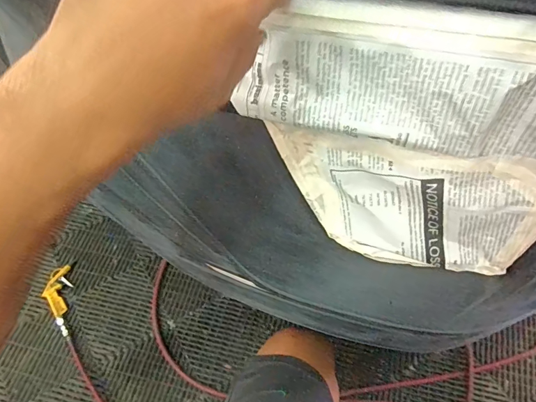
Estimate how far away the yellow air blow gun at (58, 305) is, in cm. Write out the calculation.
Edge pixels: (67, 264), (63, 337)
Physical span: about 19.7 cm
Span in the image = sqrt((67 - 63)^2 + (337 - 264)^2) = 73 px
Focal length: about 400 px
Depth = focal length * physical span / span in the image = 400 * 19.7 / 73 = 107.9 cm
